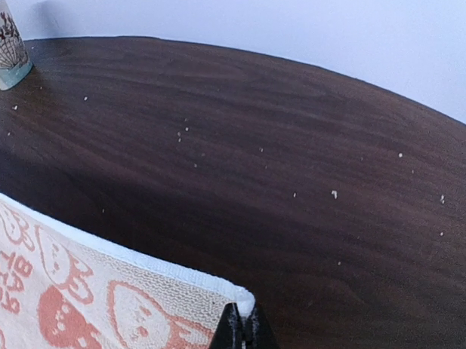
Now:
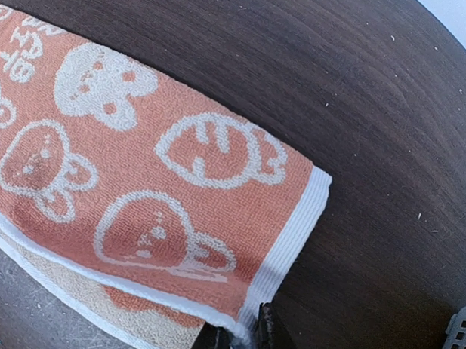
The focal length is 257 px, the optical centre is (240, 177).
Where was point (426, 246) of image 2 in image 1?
out of view
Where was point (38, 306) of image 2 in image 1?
out of view
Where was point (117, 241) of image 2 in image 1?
out of view
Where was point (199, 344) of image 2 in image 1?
on the gripper
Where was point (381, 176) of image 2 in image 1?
out of view
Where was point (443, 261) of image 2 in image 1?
out of view
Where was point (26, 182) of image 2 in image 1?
out of view
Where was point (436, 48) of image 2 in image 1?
[399, 153]
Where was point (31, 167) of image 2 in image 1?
out of view
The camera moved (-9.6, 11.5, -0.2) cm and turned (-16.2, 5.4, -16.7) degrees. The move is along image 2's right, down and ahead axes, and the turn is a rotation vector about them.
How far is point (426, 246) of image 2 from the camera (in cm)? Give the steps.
In image 1: out of view, so can't triangulate
Estimated depth ≈ 15.2 cm
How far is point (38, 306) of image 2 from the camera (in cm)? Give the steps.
In image 1: out of view, so can't triangulate
Estimated depth ≈ 9.7 cm
